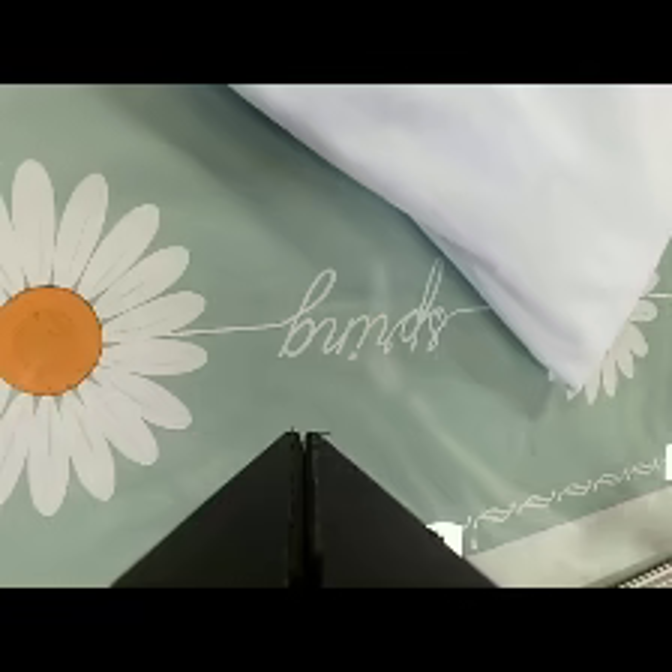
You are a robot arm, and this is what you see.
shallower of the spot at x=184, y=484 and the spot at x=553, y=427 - The spot at x=184, y=484
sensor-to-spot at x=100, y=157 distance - 252 millimetres
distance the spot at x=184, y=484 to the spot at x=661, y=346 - 332 millimetres
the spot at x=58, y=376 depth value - 251 millimetres
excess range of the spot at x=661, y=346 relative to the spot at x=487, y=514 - 76 millimetres
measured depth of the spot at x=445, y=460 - 363 millimetres
